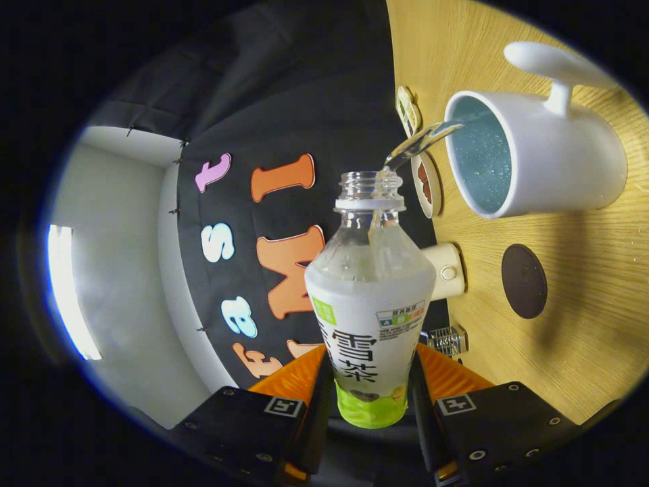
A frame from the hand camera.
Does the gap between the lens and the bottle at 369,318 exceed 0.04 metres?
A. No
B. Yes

B

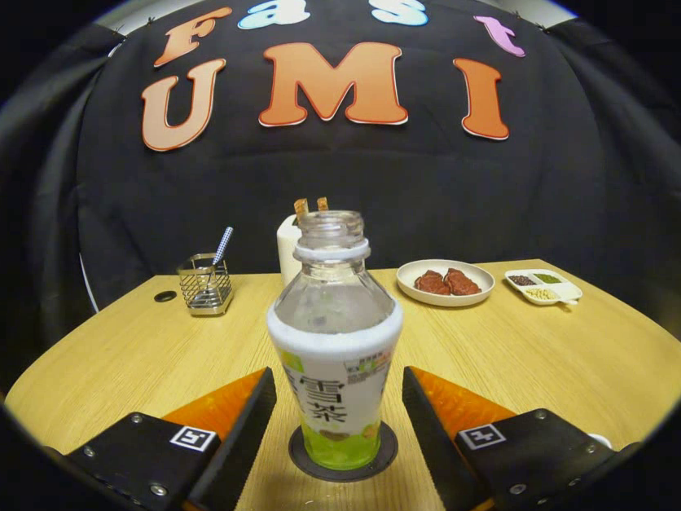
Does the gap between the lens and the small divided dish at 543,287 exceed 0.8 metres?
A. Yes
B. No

B

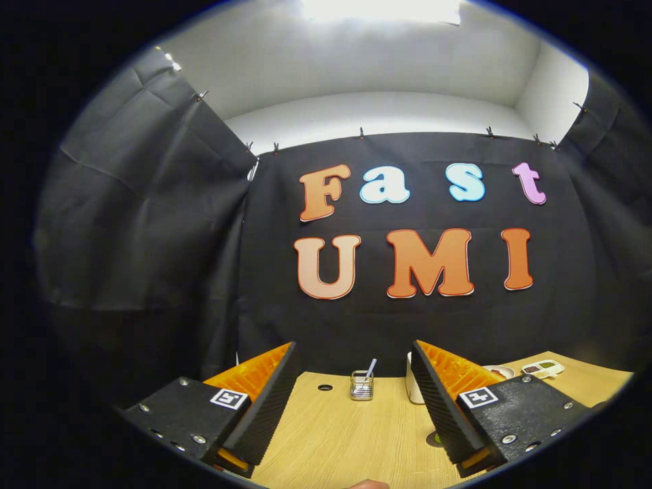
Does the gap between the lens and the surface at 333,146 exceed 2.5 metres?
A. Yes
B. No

B

